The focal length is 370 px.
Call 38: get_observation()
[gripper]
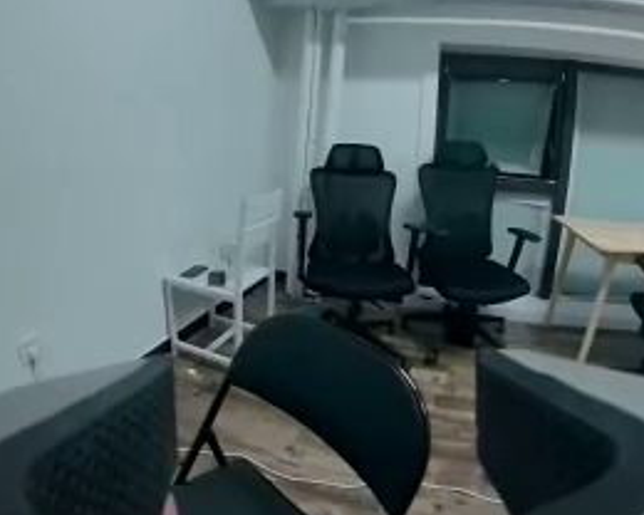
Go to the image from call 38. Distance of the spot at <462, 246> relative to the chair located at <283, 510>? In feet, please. 6.2 feet
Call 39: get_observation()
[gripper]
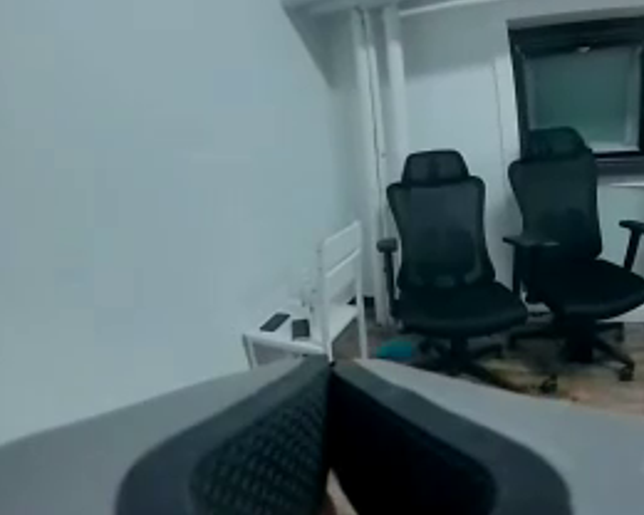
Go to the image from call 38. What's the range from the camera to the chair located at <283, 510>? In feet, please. 2.3 feet
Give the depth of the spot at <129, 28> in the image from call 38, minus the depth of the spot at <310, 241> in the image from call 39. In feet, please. -3.2 feet
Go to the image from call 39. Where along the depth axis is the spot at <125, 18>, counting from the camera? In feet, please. 3.2 feet
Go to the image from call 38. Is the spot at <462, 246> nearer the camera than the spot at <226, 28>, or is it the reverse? The spot at <226, 28>
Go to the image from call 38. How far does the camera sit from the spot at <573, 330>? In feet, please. 7.7 feet
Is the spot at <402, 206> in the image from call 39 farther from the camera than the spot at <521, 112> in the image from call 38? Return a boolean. False
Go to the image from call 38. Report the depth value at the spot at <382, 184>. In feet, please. 7.4 feet
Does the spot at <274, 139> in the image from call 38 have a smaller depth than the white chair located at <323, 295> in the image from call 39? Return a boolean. False
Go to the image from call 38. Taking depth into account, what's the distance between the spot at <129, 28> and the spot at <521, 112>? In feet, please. 8.7 feet
